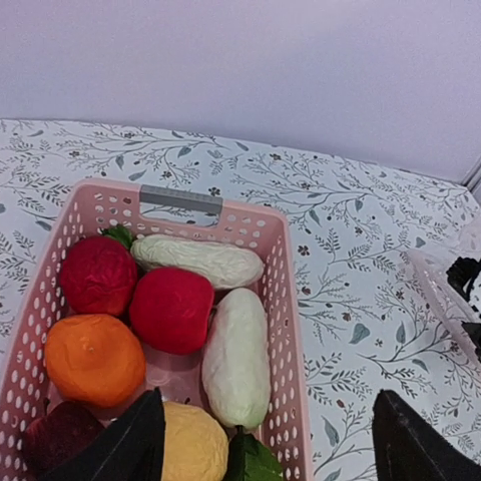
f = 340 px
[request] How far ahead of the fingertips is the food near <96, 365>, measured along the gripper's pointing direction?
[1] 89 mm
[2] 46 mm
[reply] [1] 89 mm
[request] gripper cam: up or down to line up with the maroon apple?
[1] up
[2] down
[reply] [2] down
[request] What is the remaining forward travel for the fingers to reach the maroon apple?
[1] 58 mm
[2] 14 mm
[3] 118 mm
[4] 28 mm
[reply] [4] 28 mm
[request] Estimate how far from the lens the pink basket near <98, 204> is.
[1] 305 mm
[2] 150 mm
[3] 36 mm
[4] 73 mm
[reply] [1] 305 mm
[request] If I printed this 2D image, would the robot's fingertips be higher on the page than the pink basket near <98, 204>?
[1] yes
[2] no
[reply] [2] no
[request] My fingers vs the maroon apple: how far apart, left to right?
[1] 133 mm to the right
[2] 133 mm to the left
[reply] [2] 133 mm to the left
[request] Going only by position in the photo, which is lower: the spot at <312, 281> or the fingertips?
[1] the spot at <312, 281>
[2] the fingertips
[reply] [2] the fingertips
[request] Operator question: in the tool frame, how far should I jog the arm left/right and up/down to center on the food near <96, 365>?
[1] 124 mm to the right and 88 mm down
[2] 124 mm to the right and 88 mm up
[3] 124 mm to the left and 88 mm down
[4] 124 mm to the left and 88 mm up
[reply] [3] 124 mm to the left and 88 mm down
